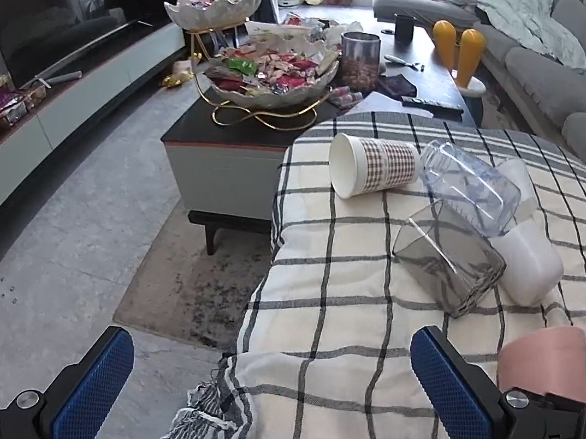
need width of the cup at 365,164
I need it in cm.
Around 6 cm across.
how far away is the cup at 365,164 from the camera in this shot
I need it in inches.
That's 13 in.
